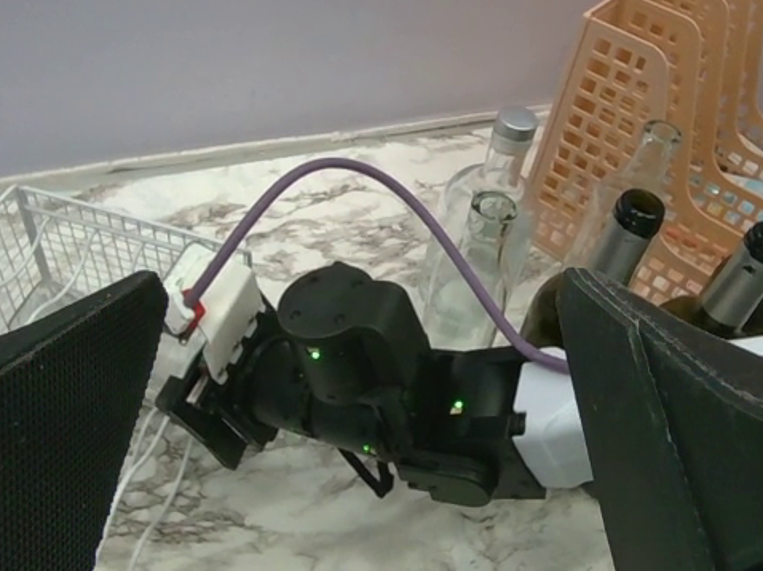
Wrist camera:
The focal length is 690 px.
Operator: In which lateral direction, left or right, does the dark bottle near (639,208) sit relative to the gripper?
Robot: Right.
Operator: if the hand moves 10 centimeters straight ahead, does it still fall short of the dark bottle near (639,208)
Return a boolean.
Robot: True
